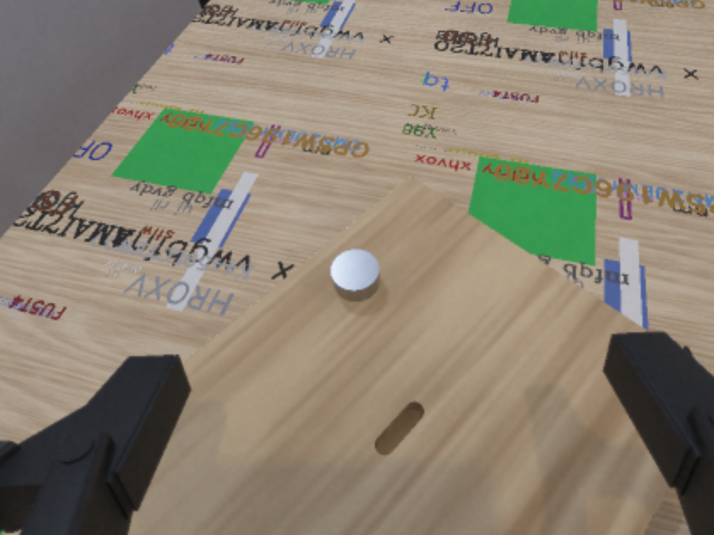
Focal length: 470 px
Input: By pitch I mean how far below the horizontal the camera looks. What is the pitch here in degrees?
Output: 57
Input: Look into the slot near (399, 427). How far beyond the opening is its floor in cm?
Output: 0.7
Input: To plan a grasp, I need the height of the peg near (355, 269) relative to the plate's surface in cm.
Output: 0.8
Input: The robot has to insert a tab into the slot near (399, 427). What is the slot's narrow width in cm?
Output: 0.5
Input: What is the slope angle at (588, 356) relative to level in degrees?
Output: 0
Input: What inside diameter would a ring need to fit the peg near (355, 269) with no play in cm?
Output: 1.5
